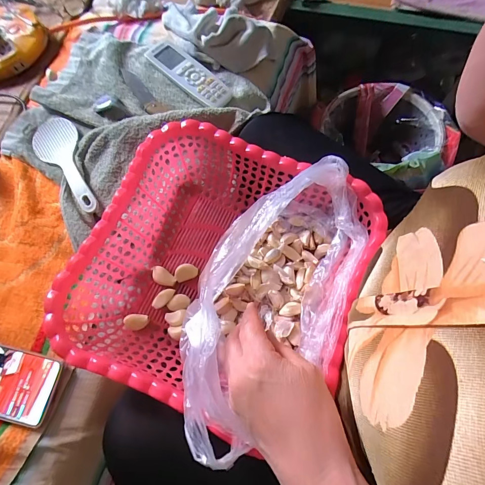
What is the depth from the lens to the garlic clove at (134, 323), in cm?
38.2
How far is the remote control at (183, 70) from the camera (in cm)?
49.4
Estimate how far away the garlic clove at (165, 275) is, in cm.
40.6
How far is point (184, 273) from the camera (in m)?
0.40
